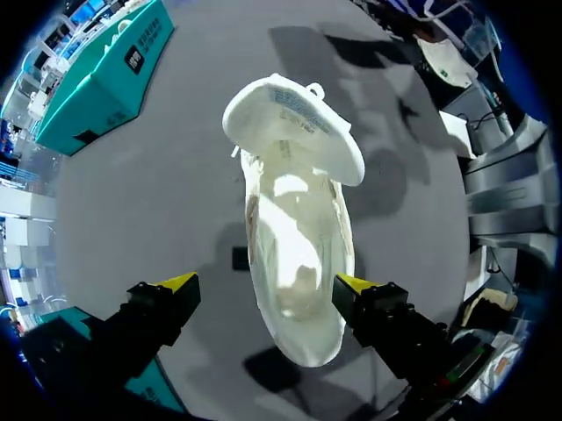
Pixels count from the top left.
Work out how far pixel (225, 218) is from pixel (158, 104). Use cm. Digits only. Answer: 24.5
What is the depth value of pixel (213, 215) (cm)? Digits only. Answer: 22.1
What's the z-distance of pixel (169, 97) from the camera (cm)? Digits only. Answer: 24.2
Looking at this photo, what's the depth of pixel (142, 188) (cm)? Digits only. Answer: 22.6
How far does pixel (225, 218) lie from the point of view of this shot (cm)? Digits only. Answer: 22.0
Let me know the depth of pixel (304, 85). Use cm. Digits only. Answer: 24.0
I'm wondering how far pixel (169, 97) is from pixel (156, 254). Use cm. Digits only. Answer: 26.1
